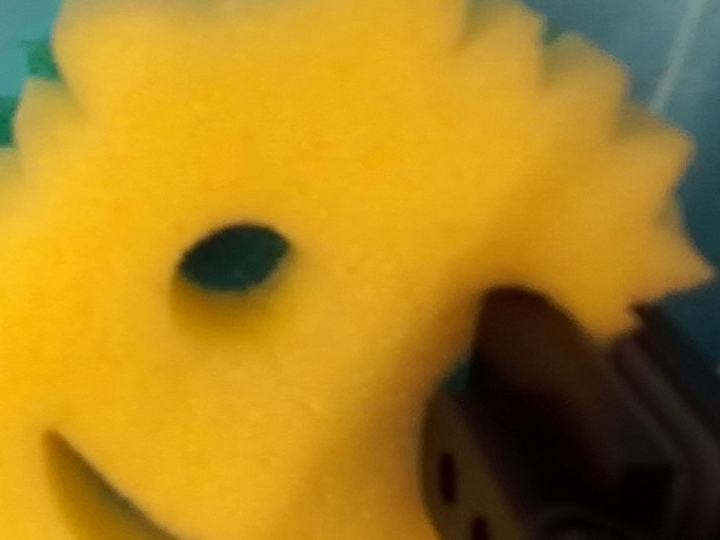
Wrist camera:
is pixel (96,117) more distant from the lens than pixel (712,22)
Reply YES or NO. NO.
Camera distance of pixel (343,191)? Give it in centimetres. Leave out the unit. 14.6
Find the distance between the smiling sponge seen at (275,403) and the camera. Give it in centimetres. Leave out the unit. 15.4
